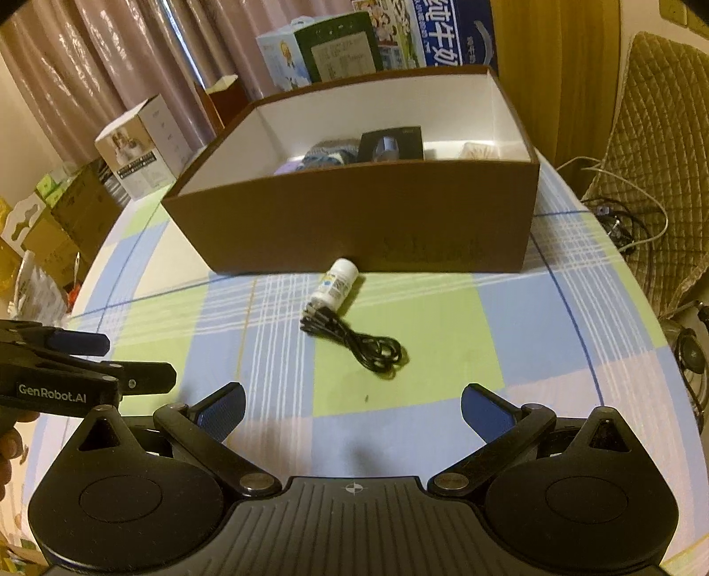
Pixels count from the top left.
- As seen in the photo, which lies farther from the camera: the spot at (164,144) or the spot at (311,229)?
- the spot at (164,144)
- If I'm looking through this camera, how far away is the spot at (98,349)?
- approximately 8.1 in
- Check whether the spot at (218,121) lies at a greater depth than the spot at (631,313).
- yes
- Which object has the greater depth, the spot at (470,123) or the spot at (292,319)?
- the spot at (470,123)
